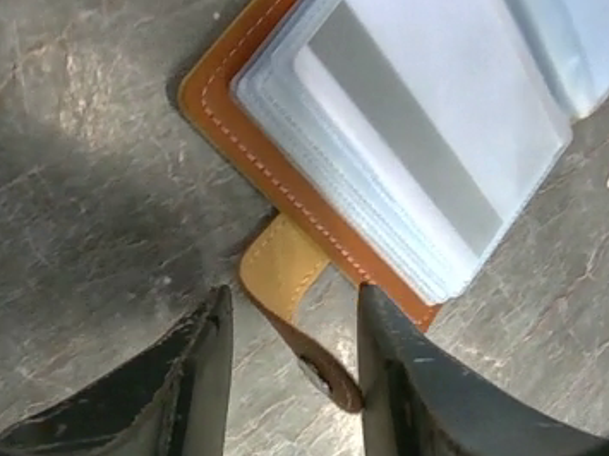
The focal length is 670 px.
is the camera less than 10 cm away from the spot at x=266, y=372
No.
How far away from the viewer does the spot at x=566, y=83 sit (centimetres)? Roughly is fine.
18 cm.
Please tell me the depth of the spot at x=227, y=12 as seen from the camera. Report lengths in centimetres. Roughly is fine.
13 cm.
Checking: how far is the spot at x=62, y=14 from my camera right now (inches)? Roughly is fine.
5 in.
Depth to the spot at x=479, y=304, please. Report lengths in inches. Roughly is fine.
9 in.
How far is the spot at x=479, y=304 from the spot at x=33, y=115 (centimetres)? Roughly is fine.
15 cm.
